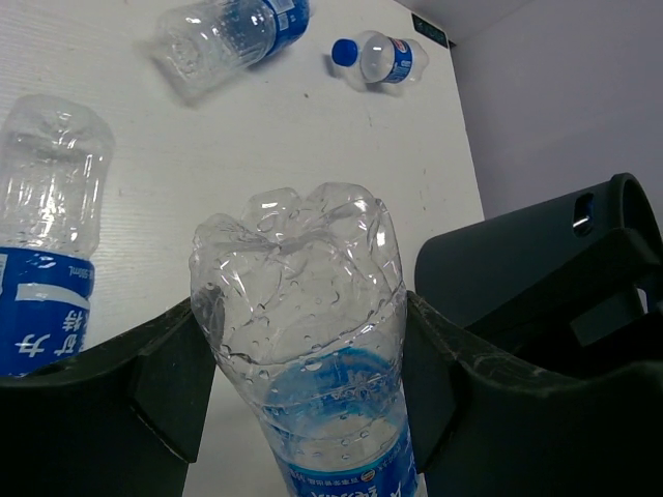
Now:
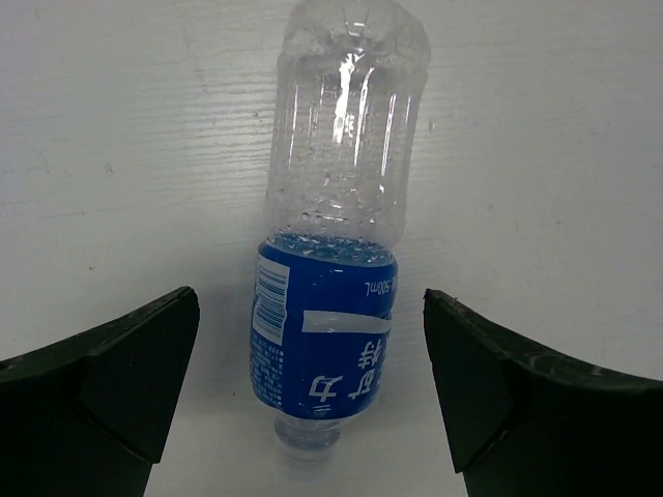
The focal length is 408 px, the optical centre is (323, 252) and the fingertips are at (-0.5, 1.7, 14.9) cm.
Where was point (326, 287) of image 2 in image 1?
[37, 267]
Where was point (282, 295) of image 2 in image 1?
out of view
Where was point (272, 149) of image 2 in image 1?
out of view
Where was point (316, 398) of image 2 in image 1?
[25, 354]
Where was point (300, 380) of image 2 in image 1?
[12, 340]
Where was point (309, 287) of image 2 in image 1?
[23, 267]
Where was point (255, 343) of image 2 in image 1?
out of view
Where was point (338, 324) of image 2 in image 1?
[46, 295]
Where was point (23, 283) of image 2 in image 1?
out of view
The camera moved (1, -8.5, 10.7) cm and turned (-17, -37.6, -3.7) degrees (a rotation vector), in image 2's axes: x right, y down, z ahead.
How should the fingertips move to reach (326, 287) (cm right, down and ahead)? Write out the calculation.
Same point in image 1: (37, 267)
Lens distortion: small
With the camera's turn undone = (37, 267) rotated by (17, 37.6, 3.7) degrees = (342, 140)
Disparity in y = 140 − 287 = -147 px
Pixels from centre = 140 − 252 = -112 px
Depth = (focal length × move down − pixels from centre × move ahead) / disparity = (408 × (-8.5) − (-112) × 10.7) / (-147) = (-3468 − (-1198.4)) / (-147) = -2269.6 / (-147) = 15.4 cm
Right of the camera = (x − centre x) × depth / focal length = (326 − 323) × 15.4 / 408 = 0.1 cm
Down from the camera = (y − centre y) × depth / focal length = (287 − 252) × 15.4 / 408 = 1.3 cm
From the fingertips = (right, down, depth) − fingertips = (0.1, 1.3, 15.4) − (-0.5, 1.7, 14.9) = (0.6, -0.4, 0.5) cm
If I closed now, would that point be between the fingertips? maybe
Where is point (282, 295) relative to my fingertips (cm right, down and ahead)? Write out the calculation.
Same point in image 1: out of view, so can't triangulate
Depth ≈ 15.9 cm
Right of the camera = (x − centre x) × depth / focal length = (282 − 323) × 15.9 / 408 = -1.6 cm
Down from the camera = (y − centre y) × depth / focal length = (295 − 252) × 15.9 / 408 = 1.7 cm
From the fingertips = (right, down, depth) − fingertips = (-1.6, 1.7, 15.9) − (-0.5, 1.7, 14.9) = (-1.1, 0.0, 1.0) cm
If I closed now, would that point be between the fingertips? maybe
